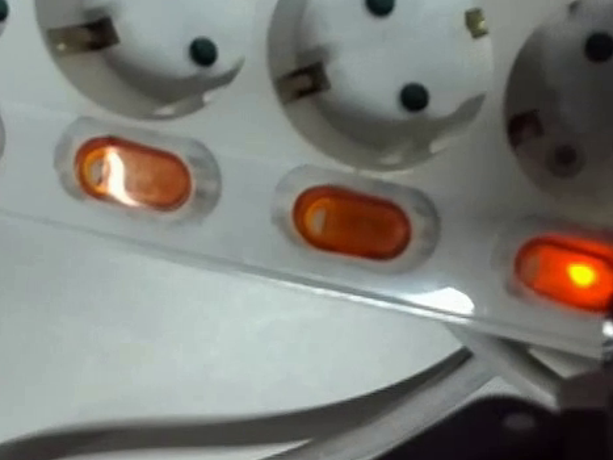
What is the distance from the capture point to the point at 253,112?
0.586 feet

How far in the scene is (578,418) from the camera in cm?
12.7

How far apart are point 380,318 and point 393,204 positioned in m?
0.062

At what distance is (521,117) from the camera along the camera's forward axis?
173 millimetres

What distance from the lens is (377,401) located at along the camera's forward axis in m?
0.240

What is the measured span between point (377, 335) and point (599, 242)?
79 millimetres

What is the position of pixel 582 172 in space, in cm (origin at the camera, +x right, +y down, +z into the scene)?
(5.2, -1.1, 17.7)

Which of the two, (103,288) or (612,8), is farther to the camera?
(103,288)

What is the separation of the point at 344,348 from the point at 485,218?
0.244ft

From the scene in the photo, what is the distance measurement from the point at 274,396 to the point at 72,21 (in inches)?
4.04

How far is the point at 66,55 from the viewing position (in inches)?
7.41

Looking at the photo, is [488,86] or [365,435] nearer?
[488,86]

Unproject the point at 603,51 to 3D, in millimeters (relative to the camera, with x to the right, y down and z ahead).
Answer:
(55, -33, 174)

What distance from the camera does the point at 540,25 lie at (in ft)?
0.528

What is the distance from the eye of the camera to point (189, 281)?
0.241 m

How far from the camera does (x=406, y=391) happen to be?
237mm
